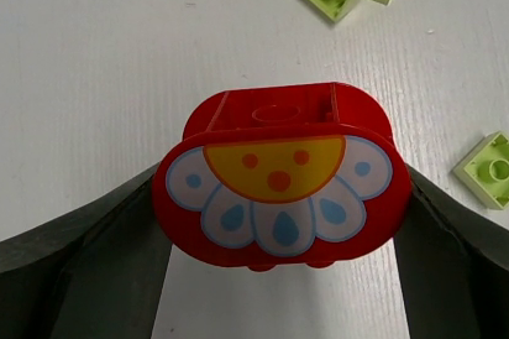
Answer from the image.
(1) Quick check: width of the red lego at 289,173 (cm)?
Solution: 6.1
